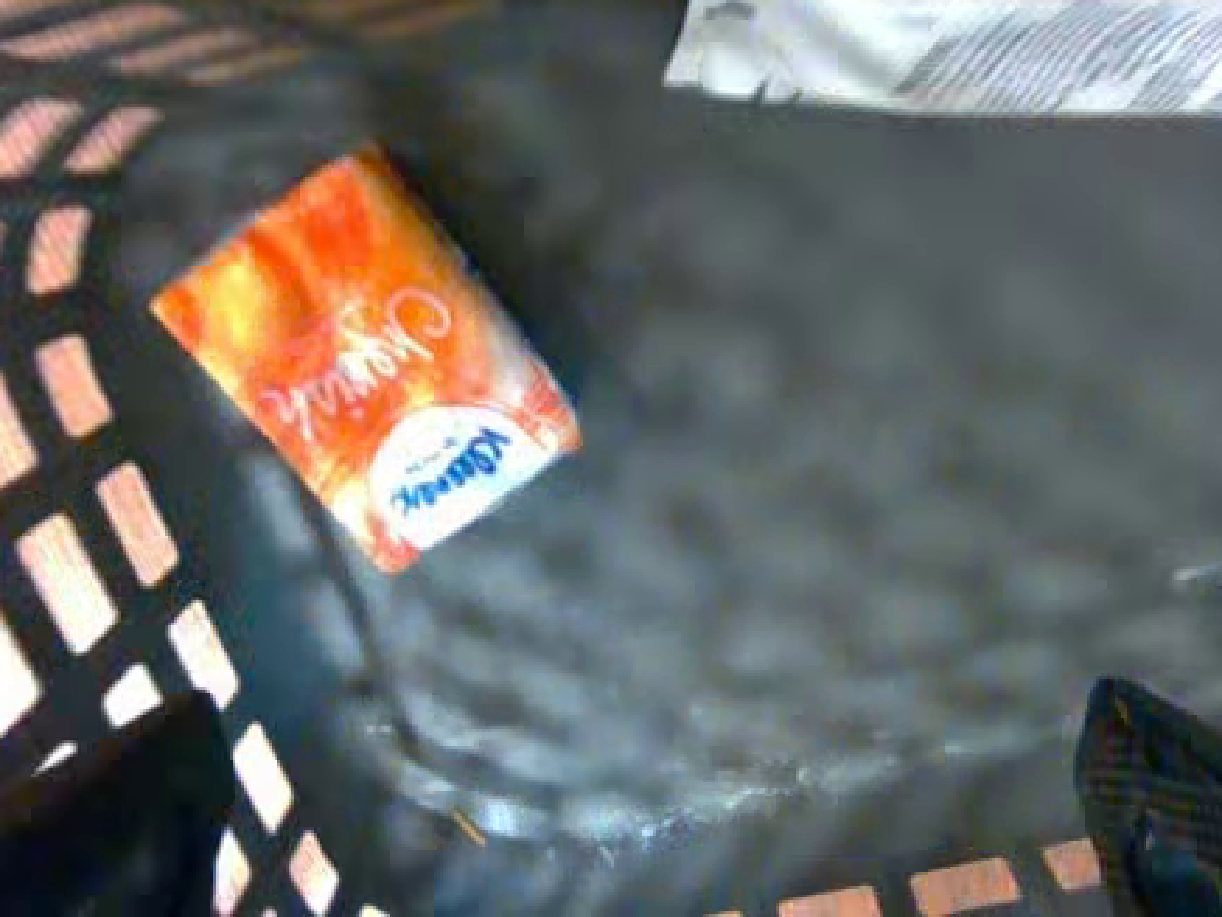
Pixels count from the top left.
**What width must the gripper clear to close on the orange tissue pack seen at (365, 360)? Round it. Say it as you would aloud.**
Three inches.

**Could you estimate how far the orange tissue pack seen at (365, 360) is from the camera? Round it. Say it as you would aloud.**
Seven inches.

